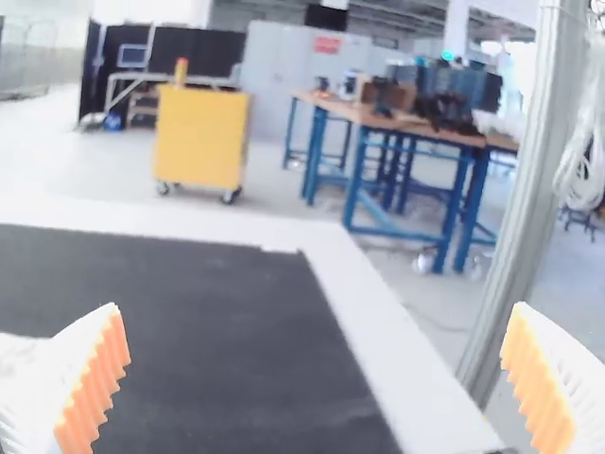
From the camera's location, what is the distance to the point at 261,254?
912 millimetres

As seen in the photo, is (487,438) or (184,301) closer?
(487,438)

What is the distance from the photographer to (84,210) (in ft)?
3.28

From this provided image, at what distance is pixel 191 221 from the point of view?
1.04 m

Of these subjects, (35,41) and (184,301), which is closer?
(184,301)

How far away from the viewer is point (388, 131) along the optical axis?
284.5 cm

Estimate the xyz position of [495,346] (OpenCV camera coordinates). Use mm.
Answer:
(431, 251, 1117)

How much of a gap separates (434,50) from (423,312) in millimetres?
6710

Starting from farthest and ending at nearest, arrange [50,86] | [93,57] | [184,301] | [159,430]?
[50,86] → [93,57] → [184,301] → [159,430]

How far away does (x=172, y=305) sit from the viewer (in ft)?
2.18

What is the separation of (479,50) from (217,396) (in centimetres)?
895.0

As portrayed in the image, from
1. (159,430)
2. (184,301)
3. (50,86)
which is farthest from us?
(50,86)

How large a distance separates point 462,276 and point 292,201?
5.346 feet

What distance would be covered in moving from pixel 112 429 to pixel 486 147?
9.230 ft

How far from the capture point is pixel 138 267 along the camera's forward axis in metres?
0.77

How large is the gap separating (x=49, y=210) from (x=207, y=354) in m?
0.61

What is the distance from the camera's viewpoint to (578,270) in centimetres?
395.1

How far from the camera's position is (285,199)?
4.34 metres

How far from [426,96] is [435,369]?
2768 millimetres

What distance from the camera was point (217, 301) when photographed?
0.70 meters

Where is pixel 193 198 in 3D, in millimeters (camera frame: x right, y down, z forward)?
(-902, -311, 3970)

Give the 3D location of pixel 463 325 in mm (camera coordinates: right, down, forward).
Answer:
(796, 453, 2566)
